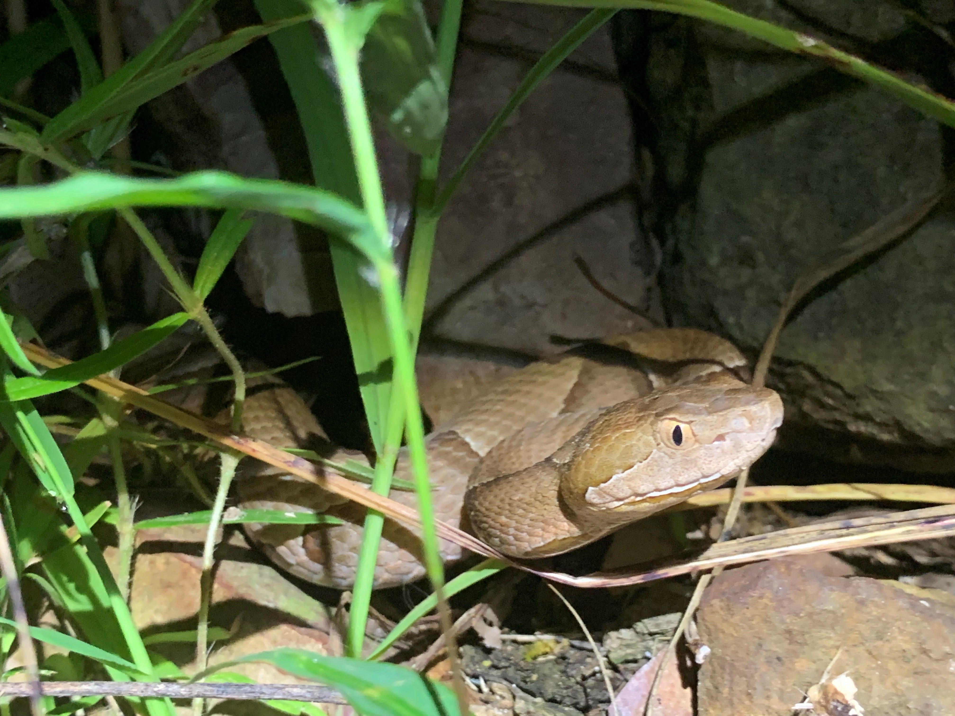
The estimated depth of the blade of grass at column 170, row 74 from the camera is 14.0 cm.
